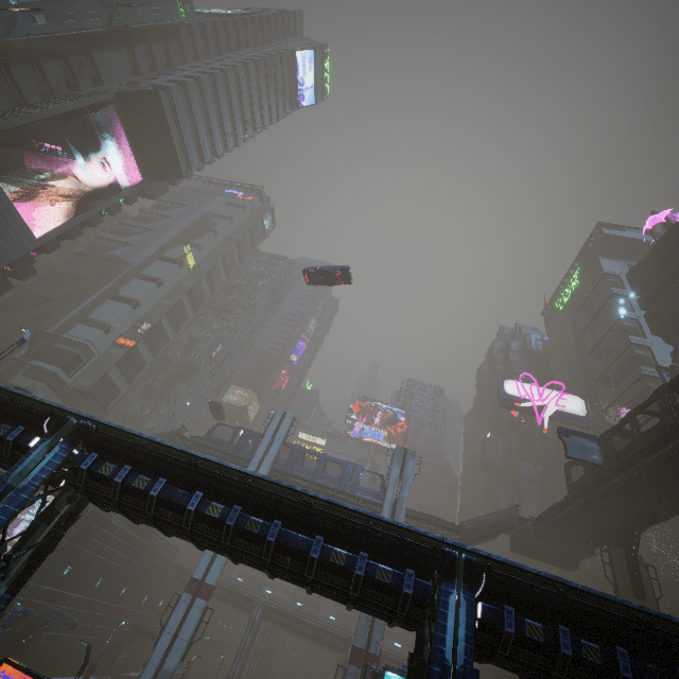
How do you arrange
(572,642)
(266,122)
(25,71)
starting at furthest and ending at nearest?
(266,122) → (25,71) → (572,642)

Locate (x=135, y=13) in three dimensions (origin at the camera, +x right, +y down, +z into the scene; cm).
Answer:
(-2198, -3510, 3653)

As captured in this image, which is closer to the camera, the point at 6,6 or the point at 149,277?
the point at 6,6

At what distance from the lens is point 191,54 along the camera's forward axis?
46938 millimetres

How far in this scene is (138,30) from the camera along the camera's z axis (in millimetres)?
40125

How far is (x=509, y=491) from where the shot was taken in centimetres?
7531

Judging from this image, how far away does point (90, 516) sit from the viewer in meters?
31.0

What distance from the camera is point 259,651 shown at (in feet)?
189

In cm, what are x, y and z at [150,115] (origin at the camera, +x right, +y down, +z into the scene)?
(-2083, -2468, 3734)

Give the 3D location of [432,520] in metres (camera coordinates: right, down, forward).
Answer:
(9.04, 17.62, 33.06)

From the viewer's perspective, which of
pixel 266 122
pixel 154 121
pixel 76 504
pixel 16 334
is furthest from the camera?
pixel 266 122

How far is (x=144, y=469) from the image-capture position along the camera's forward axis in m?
11.3

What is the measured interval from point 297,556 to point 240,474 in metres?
3.07

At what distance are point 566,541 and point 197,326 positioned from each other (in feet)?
238

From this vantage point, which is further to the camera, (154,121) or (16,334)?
(16,334)

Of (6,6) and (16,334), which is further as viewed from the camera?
(16,334)

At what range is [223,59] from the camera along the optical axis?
5038 cm

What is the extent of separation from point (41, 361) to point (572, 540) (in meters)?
66.2

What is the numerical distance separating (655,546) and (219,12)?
95718 millimetres

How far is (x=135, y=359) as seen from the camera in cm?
5444

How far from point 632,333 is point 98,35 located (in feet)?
252

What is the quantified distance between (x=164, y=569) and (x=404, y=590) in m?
50.8

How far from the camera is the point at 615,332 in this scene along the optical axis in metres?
53.9
